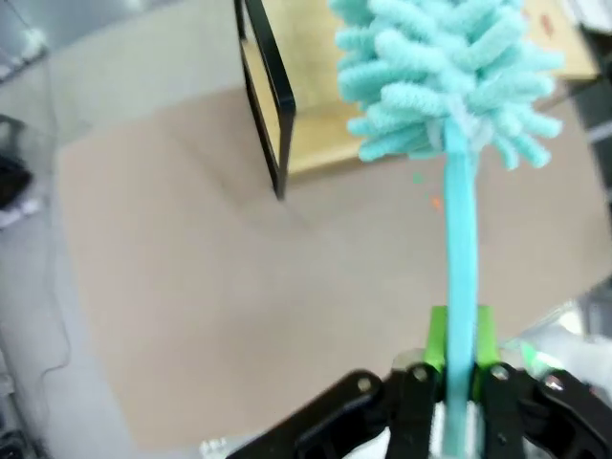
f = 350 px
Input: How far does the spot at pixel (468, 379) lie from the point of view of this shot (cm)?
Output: 10.5
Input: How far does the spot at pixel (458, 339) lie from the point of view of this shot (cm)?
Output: 10.8
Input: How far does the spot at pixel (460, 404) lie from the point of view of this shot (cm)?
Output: 10.5
